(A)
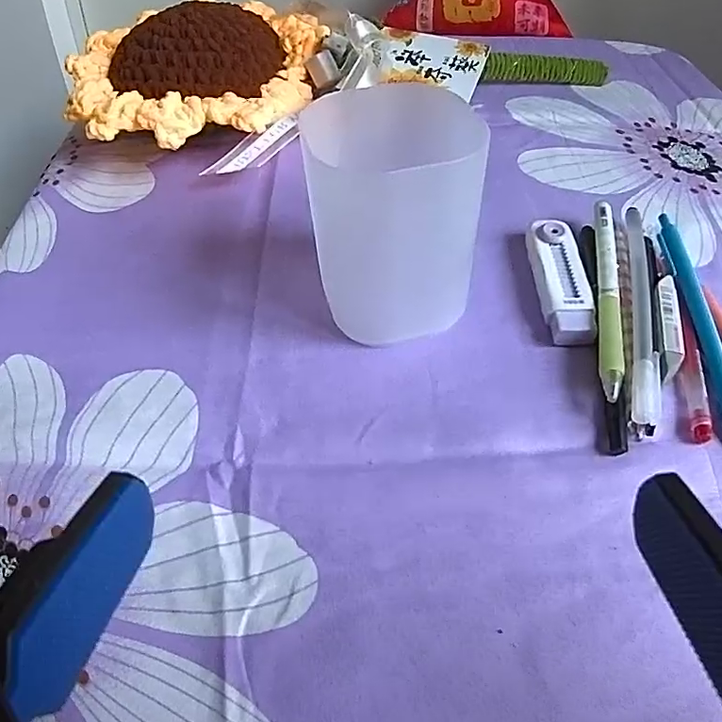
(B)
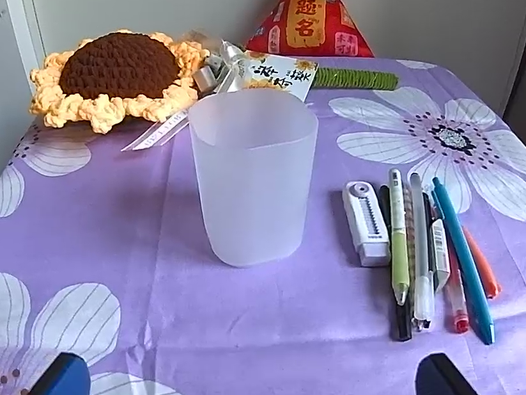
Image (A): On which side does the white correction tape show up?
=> right
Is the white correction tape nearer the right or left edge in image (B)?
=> right
